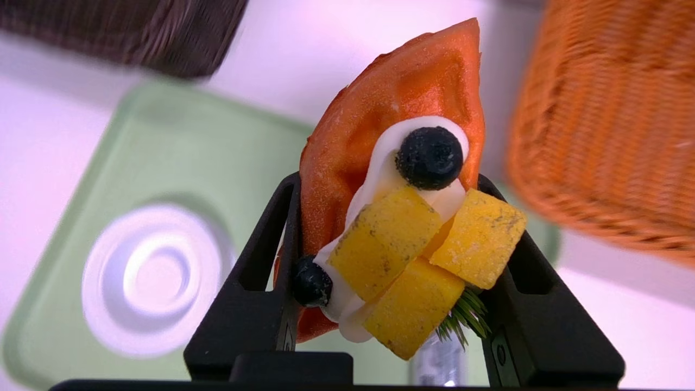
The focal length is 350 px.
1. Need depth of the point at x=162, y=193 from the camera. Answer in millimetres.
296 mm.
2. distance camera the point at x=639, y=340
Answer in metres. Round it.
0.25 m.
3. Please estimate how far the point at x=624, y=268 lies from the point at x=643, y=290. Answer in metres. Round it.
0.02 m.
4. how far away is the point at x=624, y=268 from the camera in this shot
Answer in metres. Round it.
0.26 m.
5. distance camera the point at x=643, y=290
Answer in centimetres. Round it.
26 cm.
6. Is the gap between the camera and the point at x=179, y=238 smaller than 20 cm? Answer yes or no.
No.
